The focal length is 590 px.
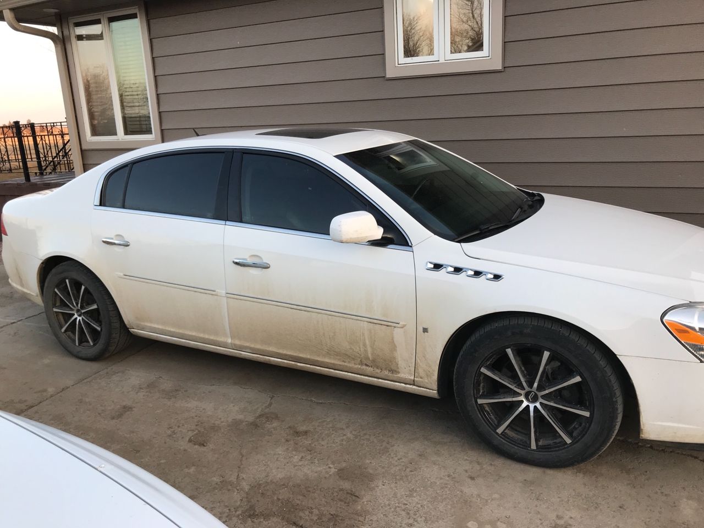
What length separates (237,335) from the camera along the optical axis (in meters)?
3.56

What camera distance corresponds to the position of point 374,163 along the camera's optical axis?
3.35 metres

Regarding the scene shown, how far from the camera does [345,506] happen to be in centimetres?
264

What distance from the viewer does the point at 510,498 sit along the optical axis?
2.63 metres

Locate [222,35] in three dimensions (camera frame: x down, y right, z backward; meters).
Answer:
(-2.56, -1.45, -6.58)

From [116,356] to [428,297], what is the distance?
266 cm

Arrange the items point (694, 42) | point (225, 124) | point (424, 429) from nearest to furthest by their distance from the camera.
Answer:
point (424, 429) → point (694, 42) → point (225, 124)

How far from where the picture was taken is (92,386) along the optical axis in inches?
155

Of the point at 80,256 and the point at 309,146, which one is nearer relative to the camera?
the point at 309,146

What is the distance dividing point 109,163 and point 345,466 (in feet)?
8.58

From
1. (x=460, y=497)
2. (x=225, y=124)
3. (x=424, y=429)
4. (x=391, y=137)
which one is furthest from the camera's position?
(x=225, y=124)

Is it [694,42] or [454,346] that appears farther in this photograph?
[694,42]

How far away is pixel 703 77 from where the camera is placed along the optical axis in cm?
463

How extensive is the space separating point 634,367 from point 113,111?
24.0ft

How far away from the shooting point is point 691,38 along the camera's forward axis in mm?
4598

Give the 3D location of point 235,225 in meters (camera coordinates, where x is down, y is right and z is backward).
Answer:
(-0.23, -0.68, -3.43)

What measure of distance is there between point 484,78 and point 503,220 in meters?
2.60

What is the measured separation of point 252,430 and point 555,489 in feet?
5.27

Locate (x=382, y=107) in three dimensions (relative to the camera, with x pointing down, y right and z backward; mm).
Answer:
(-1572, 307, -5898)

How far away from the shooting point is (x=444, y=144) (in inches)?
224

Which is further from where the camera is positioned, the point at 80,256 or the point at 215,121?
the point at 215,121

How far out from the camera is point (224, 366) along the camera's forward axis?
415cm

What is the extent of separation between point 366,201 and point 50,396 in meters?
2.47
